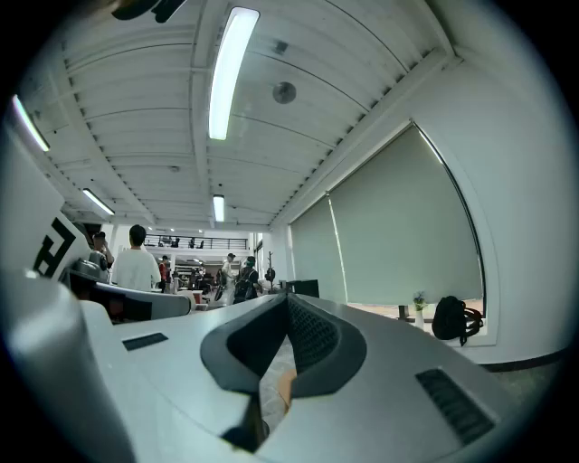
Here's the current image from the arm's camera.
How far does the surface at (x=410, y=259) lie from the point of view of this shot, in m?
1.15 m

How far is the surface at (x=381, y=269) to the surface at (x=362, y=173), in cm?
134 cm

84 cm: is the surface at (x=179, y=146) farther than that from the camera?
yes

